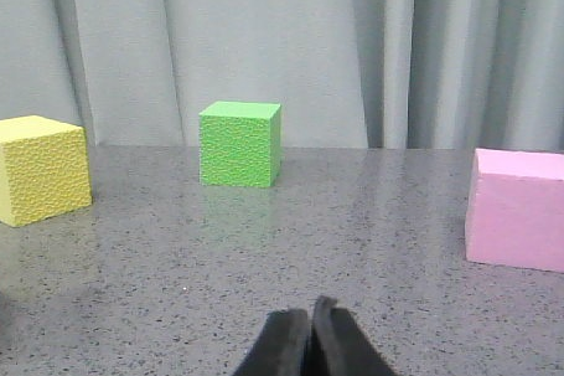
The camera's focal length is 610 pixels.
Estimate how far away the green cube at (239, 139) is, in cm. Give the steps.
Real size: about 7.5 cm
Edges: (238, 185), (240, 101)
Size in pixels = sqrt((240 - 238)^2 + (185 - 101)^2) = 84 px
Depth = focal length * real size / size in pixels = 610 * 7.5 / 84 = 54.5 cm
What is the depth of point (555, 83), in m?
0.66
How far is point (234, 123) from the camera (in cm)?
49.5
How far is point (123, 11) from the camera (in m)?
0.59
